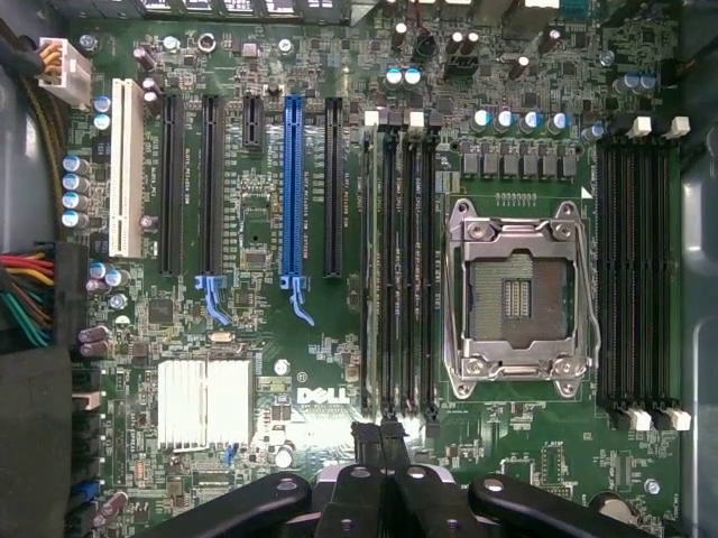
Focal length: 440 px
To fit around the heatsink at (205, 406), the fingers should spread 4 cm.
In this image, the depth of the heatsink at (205, 406) is roughly 22 cm.
The motherboard is at a depth of 23 cm.
